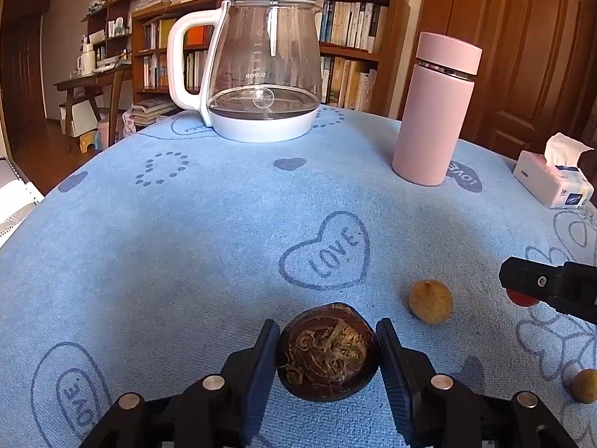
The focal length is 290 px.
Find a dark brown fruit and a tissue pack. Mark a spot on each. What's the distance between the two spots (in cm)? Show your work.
Dark brown fruit: pixel (326, 349), depth ≈ 10.1 cm
Tissue pack: pixel (554, 178), depth ≈ 30.3 cm
Gap in the image plane ≈ 33.8 cm
Depth gap = 30.3 - 10.1 = 20.2 cm
Straight-line distance = sqrt(gap in the image plane^2 + depth gap^2) = sqrt(33.8^2 + 20.2^2) = 39.4 cm
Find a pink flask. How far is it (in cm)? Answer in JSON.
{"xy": [445, 67], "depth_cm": 21.5}
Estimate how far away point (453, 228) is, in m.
0.245
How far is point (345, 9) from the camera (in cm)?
84.3
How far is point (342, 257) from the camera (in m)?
0.202
